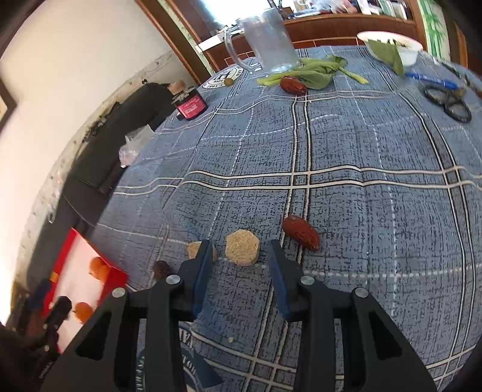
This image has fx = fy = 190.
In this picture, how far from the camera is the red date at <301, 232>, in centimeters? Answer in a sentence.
In camera coordinates, the red date at <301, 232> has a depth of 12.1 centimeters.

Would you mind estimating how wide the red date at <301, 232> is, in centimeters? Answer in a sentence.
The red date at <301, 232> is approximately 1.6 centimeters in width.

